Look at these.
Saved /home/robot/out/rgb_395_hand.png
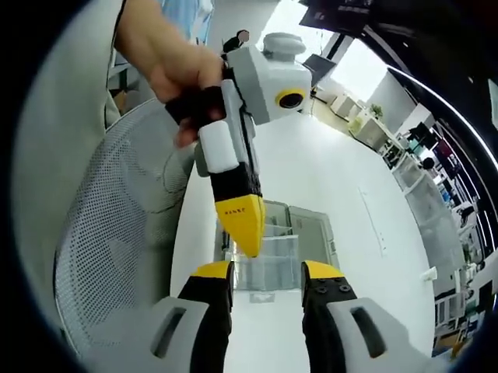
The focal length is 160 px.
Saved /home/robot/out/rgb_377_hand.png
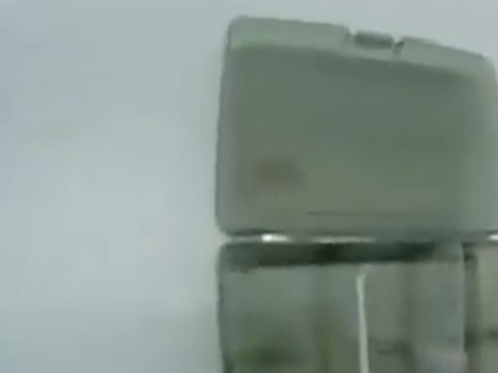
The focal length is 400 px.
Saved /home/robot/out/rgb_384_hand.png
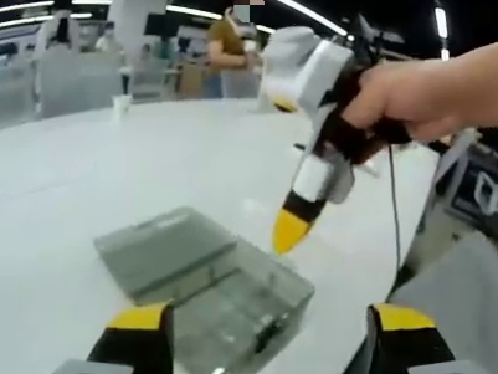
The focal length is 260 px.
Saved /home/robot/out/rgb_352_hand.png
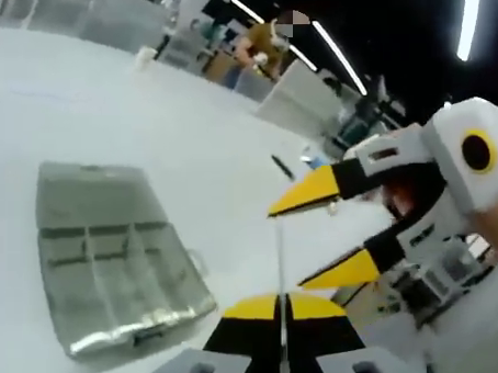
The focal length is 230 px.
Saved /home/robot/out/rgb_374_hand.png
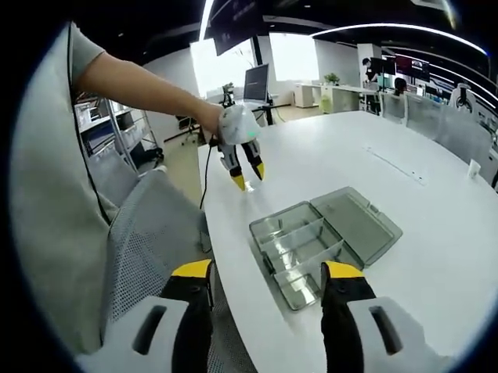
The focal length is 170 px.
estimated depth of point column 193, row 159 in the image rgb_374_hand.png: 271.3 centimetres.
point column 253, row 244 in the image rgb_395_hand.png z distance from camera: 11.1 centimetres.
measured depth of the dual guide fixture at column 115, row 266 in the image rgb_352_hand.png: 22.3 centimetres.
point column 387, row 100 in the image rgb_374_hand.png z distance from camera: 126.5 centimetres.
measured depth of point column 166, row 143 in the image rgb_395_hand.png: 27.8 centimetres.
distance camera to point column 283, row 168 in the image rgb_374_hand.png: 48.1 centimetres.
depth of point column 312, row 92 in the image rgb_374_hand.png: 391.4 centimetres.
